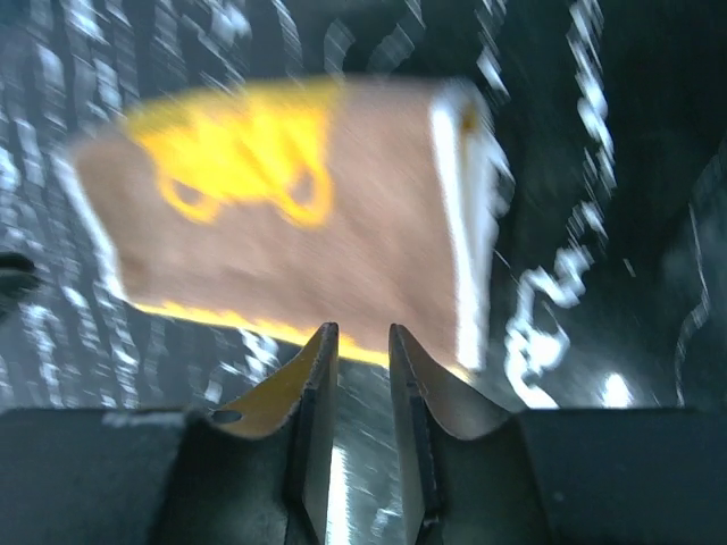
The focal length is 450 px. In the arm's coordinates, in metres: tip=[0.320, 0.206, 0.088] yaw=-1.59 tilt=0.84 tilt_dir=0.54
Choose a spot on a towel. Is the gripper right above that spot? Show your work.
Towel: at (276, 209)
Spot straight below the gripper: (444, 293)
Error right in the picture ≈ -0.083 m
Error up in the picture ≈ 0.039 m
Picture right, in the arm's axes = (cos(yaw), sin(yaw)) = (cos(-1.59), sin(-1.59)) = (-0.019, -1.000)
Picture up, in the arm's axes = (-sin(yaw), cos(yaw)) = (1.000, -0.019)
Move = error right × picture right + error up × picture up = -0.083 × (-0.019, -1.000) + 0.039 × (1.000, -0.019) = (0.041, 0.082) m
New position = tip + move = (0.320, 0.206) + (0.041, 0.082) = (0.361, 0.288) m
Distance to move = √(0.041² + 0.082²) = 0.092 m
Lined up (within 0.02 m)? 0.092 ≥ 0.02, so no
